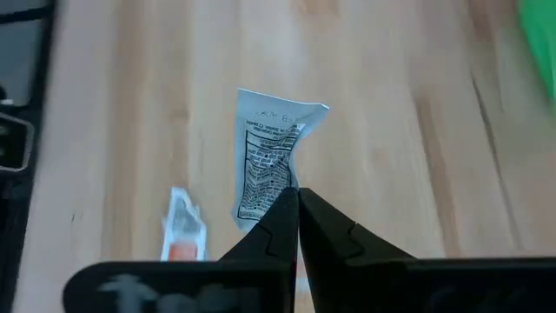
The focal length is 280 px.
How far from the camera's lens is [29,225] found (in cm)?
23.2

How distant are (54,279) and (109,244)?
5.1cm

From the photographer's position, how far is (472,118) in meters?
0.202

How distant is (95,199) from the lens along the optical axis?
22.9 centimetres

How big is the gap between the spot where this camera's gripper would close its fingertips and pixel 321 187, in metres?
0.100

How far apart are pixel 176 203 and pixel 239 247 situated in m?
0.165

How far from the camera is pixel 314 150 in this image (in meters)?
0.213

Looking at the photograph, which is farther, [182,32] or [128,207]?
[182,32]

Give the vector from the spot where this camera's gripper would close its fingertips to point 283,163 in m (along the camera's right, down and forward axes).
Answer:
(-0.008, -0.015, 0.002)

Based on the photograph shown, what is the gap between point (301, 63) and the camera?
9.12 inches

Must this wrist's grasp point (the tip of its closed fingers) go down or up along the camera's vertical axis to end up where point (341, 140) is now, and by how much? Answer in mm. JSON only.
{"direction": "up", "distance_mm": 30}

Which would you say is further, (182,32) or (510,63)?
(182,32)

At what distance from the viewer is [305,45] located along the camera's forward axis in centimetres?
23.5

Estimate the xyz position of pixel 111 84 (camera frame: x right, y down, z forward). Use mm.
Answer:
(-149, -64, 253)

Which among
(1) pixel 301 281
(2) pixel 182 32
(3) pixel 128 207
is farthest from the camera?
(2) pixel 182 32

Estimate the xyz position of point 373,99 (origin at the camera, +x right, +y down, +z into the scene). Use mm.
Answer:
(74, -43, 216)

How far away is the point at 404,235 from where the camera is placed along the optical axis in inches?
7.51

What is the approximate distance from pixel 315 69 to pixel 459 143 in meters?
0.119

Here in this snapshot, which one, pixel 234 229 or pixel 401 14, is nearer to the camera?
pixel 234 229

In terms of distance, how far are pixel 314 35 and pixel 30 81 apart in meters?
0.265

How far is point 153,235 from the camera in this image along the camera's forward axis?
0.707 ft

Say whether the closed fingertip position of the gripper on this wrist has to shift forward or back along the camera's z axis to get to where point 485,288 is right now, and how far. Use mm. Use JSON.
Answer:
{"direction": "back", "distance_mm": 73}

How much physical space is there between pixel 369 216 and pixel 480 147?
3.62 inches

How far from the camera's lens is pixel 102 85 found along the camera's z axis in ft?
0.836

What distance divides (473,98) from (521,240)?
100 millimetres

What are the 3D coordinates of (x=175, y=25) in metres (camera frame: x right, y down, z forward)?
(-0.093, -0.120, 0.259)

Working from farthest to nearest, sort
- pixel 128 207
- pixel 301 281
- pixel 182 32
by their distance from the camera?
pixel 182 32, pixel 128 207, pixel 301 281
